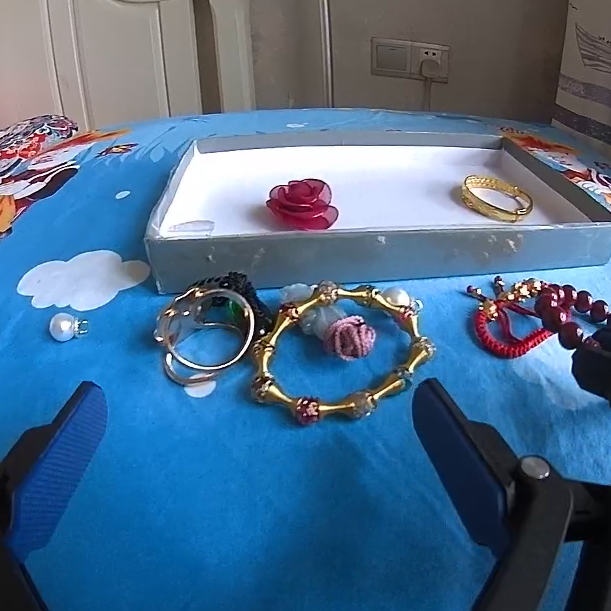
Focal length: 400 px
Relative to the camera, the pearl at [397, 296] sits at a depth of 17.7 centimetres.
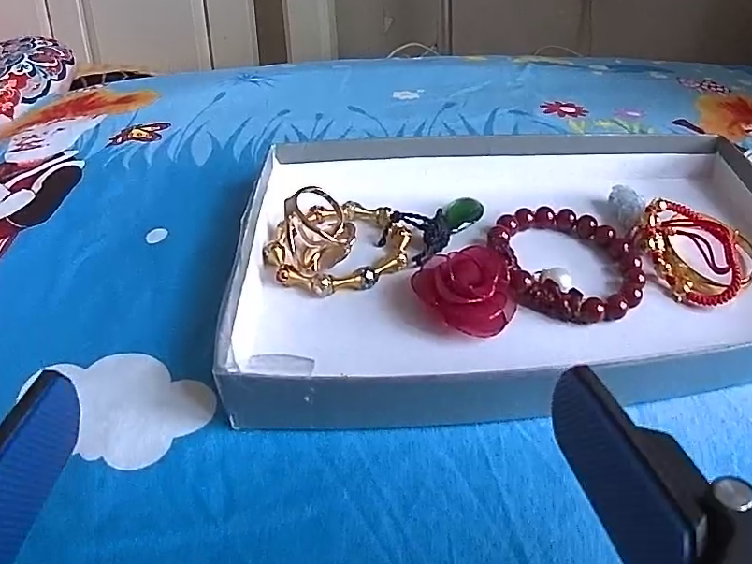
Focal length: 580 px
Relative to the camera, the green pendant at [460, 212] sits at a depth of 30.2 centimetres.
